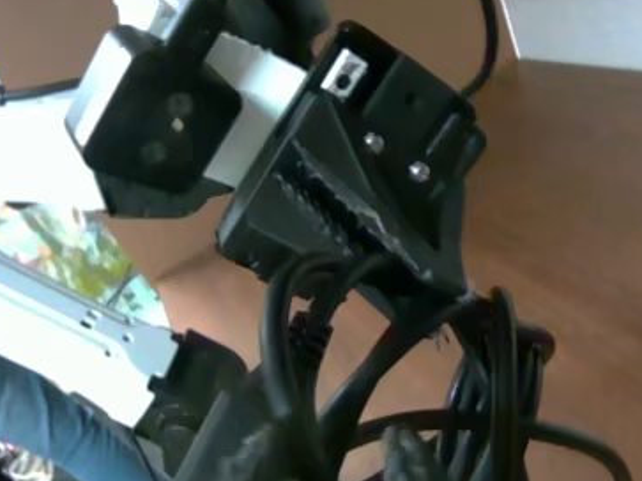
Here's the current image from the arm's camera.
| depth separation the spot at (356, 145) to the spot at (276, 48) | 7.0 cm. |
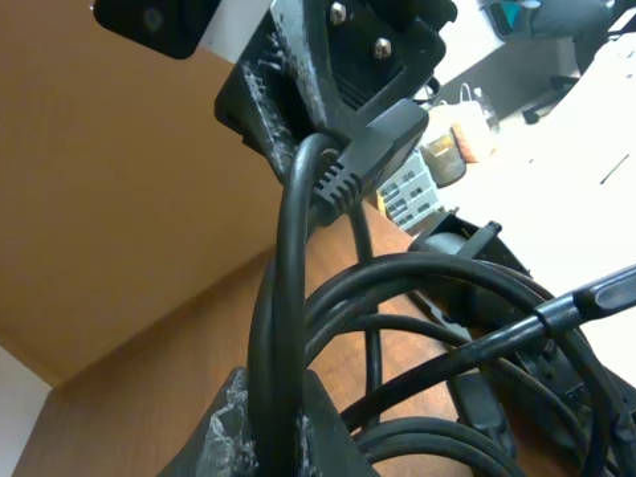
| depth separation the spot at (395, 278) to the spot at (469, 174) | 231.8 cm. |
